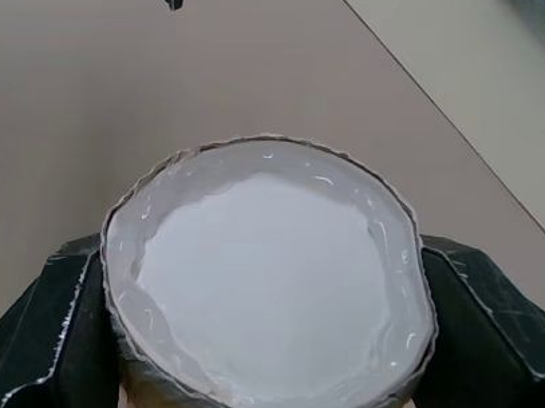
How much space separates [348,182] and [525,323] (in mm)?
35

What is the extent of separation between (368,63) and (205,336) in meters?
0.335

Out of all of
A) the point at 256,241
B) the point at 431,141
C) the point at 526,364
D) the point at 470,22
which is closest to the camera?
the point at 526,364

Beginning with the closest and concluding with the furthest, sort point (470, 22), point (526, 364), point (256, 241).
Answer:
point (526, 364) < point (256, 241) < point (470, 22)

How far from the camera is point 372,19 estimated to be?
0.407 metres

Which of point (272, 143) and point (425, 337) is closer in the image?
point (425, 337)

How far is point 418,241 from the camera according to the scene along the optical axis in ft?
0.277

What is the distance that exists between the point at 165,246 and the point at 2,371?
3.0 centimetres

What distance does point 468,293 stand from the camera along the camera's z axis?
7.4 cm

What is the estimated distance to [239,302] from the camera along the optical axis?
0.076 m

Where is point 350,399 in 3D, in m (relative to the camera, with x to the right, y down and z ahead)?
(0.010, 0.025, 0.068)

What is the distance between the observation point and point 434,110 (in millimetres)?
355

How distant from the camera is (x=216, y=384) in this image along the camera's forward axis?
68mm

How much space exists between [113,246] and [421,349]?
0.046 meters

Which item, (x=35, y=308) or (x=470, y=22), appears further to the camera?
(x=470, y=22)

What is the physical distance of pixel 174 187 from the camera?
0.089 metres

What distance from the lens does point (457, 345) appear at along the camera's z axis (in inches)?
2.97

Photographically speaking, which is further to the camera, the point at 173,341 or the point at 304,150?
the point at 304,150

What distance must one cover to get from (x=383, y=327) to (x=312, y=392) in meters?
0.014

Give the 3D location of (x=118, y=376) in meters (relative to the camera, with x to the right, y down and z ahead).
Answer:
(-0.025, 0.028, 0.084)

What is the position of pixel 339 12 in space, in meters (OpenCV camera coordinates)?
(0.050, -0.143, 0.409)

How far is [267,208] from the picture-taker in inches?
3.46
